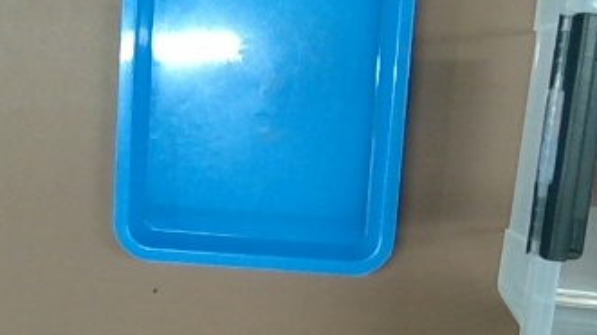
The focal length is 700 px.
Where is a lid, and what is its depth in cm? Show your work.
Location: (267, 15)
Opposite edges: (119, 77), (406, 95)
Apparent span = √((406 − 119)² + (95 − 77)²) = 288 px
True span ≈ 26.3 cm
Depth = focal length × true span / apparent span = 700 × 26.3 / 288 = 63.9 cm
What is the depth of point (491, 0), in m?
0.65
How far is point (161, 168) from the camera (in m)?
0.68
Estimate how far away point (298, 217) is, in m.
0.68
